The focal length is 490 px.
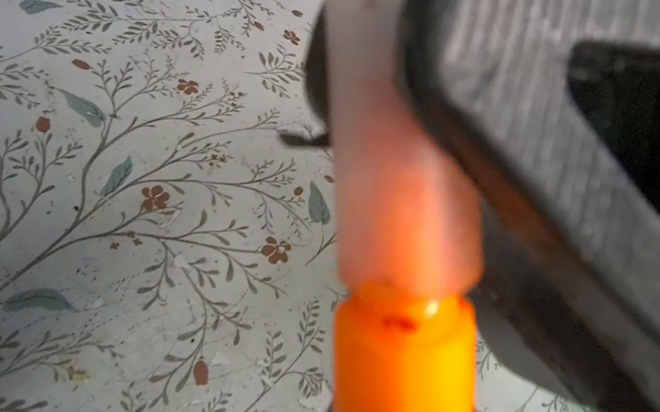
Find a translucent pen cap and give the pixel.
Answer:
(398,42)

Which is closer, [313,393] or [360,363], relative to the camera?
[360,363]

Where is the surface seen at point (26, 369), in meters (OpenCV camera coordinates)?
(-0.121, 0.059, 0.235)

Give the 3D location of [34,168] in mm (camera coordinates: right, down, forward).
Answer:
(-148, -21, 276)

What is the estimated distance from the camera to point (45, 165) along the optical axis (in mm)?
280

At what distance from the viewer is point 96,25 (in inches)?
13.42

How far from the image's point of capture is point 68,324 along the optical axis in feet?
0.821

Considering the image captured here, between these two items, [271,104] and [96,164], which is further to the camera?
[271,104]

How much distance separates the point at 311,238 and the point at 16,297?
15.7 centimetres

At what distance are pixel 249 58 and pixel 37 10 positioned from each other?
0.140m

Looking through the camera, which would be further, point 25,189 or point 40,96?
point 40,96

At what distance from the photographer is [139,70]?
1.117 feet

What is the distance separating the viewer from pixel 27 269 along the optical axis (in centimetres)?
25.3

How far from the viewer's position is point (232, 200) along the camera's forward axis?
0.325 m

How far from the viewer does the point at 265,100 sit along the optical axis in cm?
38.5

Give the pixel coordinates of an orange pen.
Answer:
(405, 410)

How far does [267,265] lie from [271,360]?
0.052 meters

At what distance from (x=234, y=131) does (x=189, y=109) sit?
32 millimetres

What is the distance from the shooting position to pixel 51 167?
28.0cm
